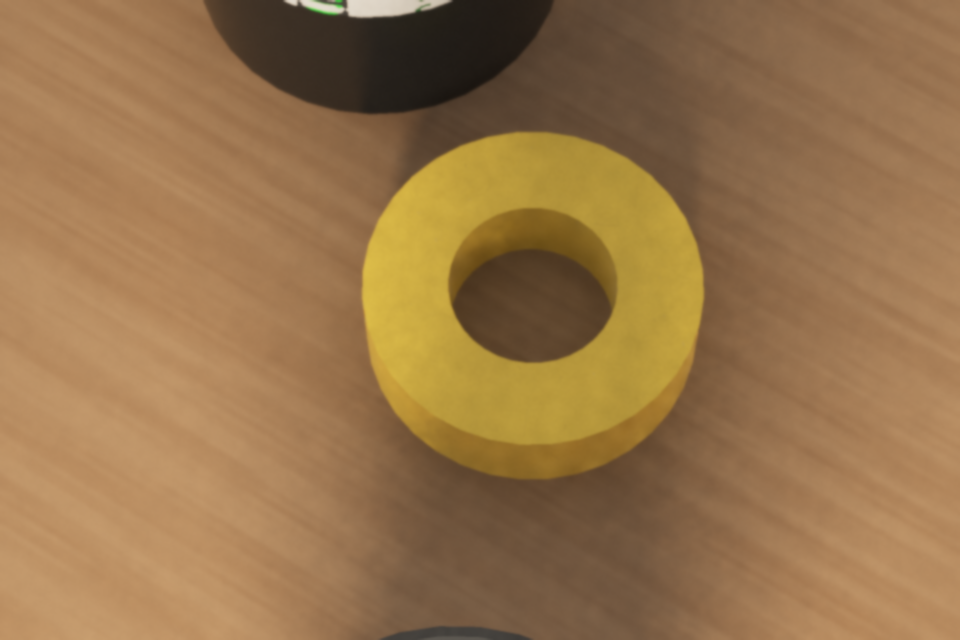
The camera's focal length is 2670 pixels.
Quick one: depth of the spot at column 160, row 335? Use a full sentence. The spot at column 160, row 335 sits 51.9 centimeters from the camera.
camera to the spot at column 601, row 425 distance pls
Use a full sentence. From the viewpoint of this photo, the spot at column 601, row 425 is 49.1 centimeters away.
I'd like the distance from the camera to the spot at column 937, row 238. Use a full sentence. Relative to the camera, the spot at column 937, row 238 sits at a depth of 52.6 centimeters.
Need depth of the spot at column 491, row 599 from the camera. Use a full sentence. From the viewpoint of this photo, the spot at column 491, row 599 is 49.8 centimeters away.
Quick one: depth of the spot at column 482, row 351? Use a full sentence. The spot at column 482, row 351 has a depth from the camera of 49.7 centimeters.
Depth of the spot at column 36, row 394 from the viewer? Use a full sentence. The camera's distance to the spot at column 36, row 394 comes out to 51.4 centimeters.
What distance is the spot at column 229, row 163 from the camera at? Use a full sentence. The spot at column 229, row 163 lies at roughly 53.3 centimeters from the camera.
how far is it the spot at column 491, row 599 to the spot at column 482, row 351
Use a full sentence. The spot at column 491, row 599 and the spot at column 482, row 351 are 4.6 centimeters apart.
